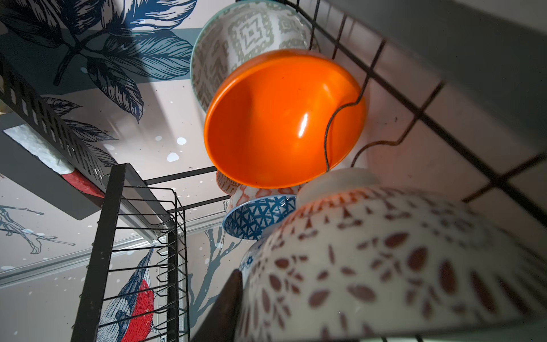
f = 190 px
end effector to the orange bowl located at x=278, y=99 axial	3.2 in
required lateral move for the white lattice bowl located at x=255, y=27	left
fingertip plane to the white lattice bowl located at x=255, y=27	5.9 in
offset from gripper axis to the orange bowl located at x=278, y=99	right 0.2 in, up 2.6 in
